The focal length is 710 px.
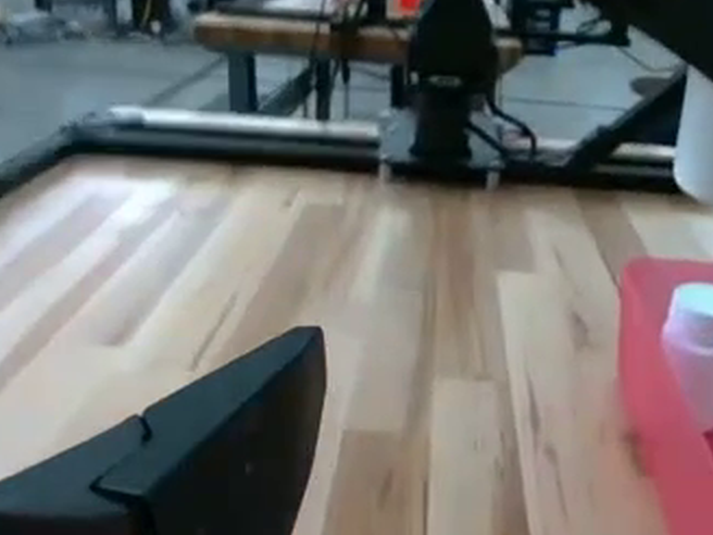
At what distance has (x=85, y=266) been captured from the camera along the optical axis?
0.531 metres

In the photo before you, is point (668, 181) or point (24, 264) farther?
point (668, 181)

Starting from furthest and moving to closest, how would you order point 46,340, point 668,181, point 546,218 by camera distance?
point 668,181 → point 546,218 → point 46,340

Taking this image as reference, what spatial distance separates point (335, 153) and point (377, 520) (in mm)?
483

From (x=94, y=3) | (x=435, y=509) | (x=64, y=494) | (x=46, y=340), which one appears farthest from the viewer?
(x=94, y=3)

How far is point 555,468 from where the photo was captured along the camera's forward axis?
335 mm

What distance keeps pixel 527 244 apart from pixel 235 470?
52.0 cm

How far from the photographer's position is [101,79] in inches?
180.90

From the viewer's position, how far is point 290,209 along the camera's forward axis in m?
0.636

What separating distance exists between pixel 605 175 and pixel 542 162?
0.067m

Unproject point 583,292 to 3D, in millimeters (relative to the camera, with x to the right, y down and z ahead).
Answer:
(167, 18, 498)

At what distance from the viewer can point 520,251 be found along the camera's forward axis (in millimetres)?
560

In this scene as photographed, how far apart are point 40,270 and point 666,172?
57.4 cm

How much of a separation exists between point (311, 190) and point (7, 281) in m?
0.264

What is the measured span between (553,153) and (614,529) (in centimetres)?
49.5

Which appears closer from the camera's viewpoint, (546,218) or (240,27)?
(546,218)

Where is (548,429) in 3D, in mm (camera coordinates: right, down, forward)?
(102, 85, 362)

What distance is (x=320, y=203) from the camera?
649 millimetres

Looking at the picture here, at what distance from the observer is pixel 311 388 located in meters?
0.101

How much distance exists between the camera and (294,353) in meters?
0.098

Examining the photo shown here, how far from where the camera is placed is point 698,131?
22.9 cm

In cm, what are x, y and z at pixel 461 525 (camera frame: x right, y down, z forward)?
(4.7, 11.3, 30.7)

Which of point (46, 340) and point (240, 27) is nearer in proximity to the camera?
point (46, 340)
